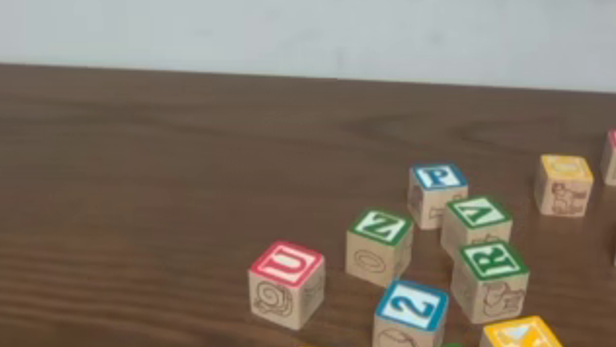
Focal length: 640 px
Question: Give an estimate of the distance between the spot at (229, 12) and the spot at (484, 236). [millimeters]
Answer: Looks like 354 mm.

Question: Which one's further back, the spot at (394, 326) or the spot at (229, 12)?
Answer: Looks like the spot at (229, 12).

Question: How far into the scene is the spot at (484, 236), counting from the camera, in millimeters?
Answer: Roughly 357 mm.

